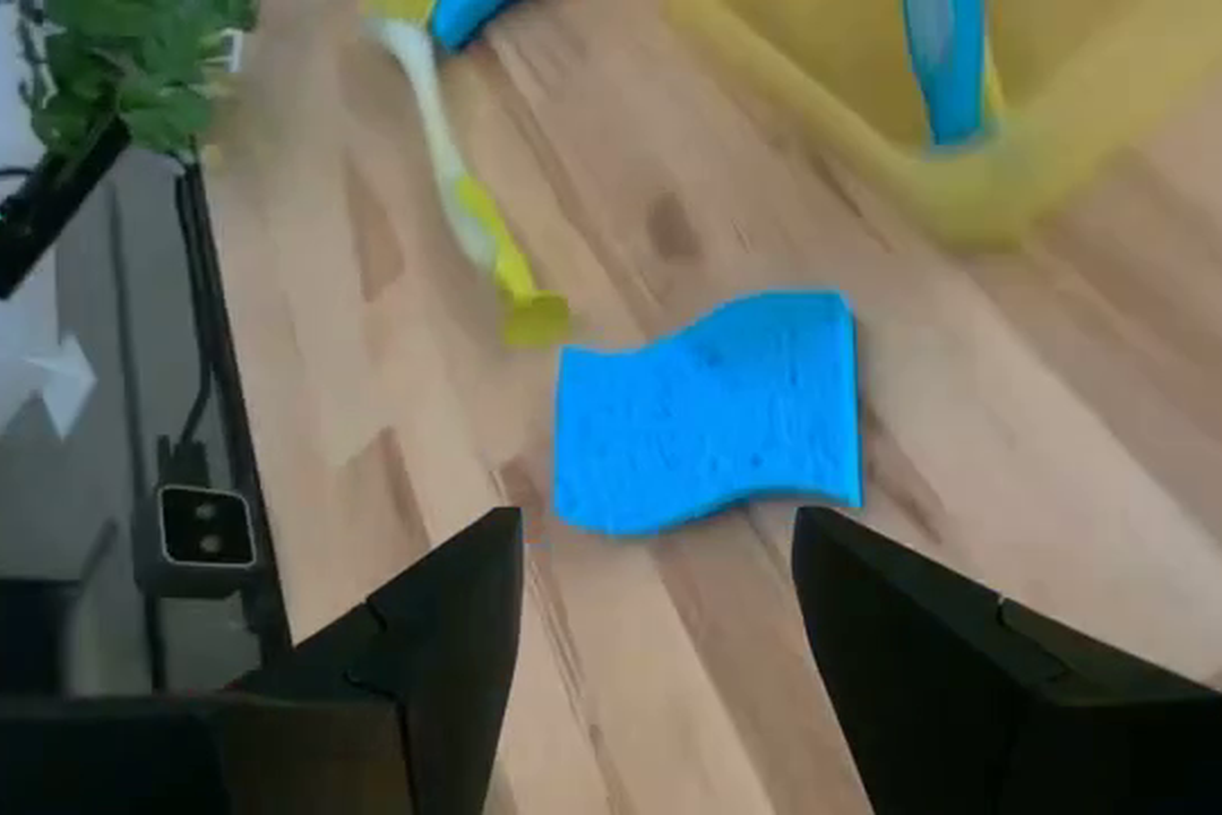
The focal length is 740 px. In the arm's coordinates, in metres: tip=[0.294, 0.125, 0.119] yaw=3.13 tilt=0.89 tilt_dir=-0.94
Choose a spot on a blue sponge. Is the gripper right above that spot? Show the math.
Blue sponge: pixel (711, 413)
Going straight down, the gripper lands at: (907, 585)
Offset right in the picture ≈ -0.053 m
Offset up in the picture ≈ 0.057 m
Picture right, in the arm's axes = (cos(yaw), sin(yaw)) = (cos(3.13), sin(3.13)) = (-1.000, 0.012)
Picture up, in the arm's axes = (-sin(yaw), cos(yaw)) = (-0.012, -1.000)
Move = offset right · picture right + offset up · picture up = -0.053 · (-1.000, 0.012) + 0.057 · (-0.012, -1.000) = (0.052, -0.058) m
Target = tip + move = (0.294, 0.125) + (0.052, -0.058) = (0.346, 0.067) m
Distance to move = √(0.052² + (-0.058)²) = 0.078 m
Lined up (within 0.02 m)? 0.078 ≥ 0.02, so no
